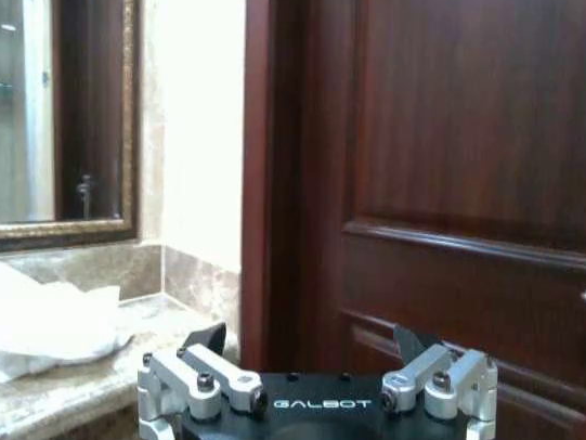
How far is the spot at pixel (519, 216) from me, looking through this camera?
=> 518 millimeters
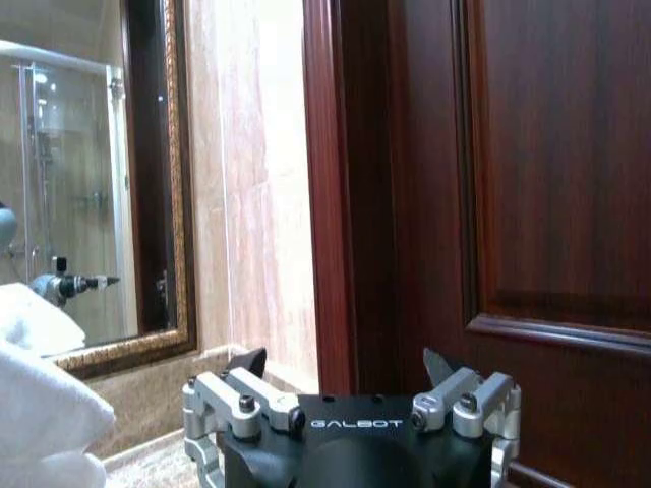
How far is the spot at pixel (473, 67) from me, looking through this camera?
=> 422 millimeters
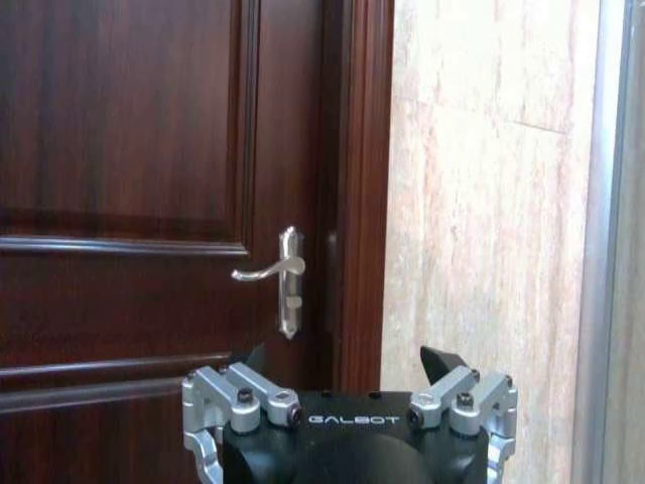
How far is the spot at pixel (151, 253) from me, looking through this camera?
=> 486 millimeters
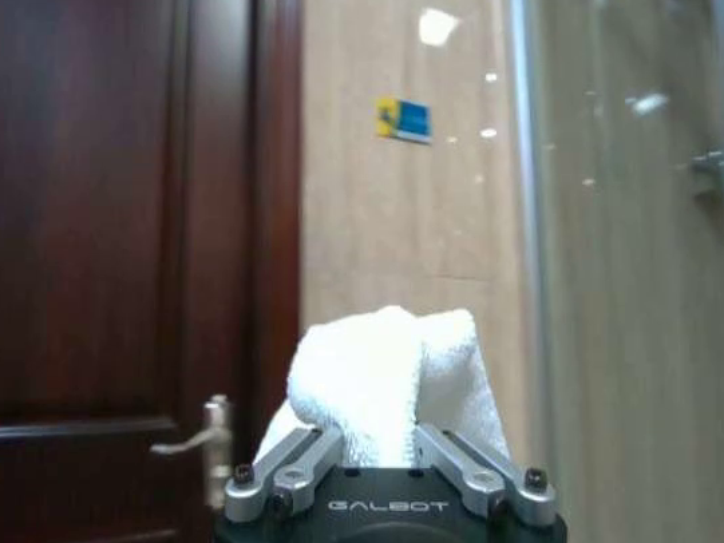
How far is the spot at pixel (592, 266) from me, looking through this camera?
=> 1021 millimeters
